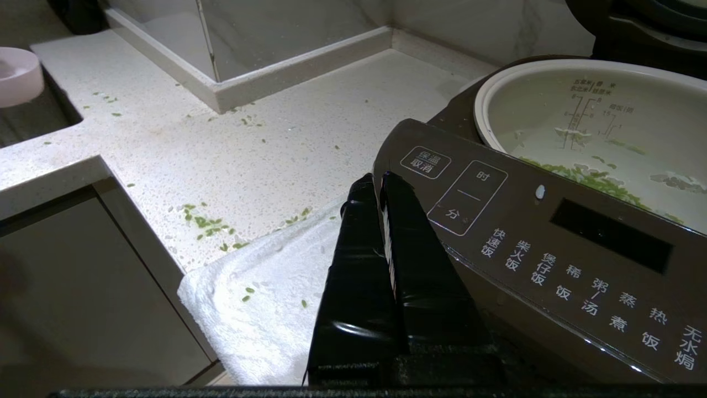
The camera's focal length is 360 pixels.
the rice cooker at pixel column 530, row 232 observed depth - 6.2 inches
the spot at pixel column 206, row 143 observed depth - 20.3 inches
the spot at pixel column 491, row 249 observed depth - 6.0 inches
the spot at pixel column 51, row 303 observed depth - 22.7 inches
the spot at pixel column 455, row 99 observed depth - 12.0 inches
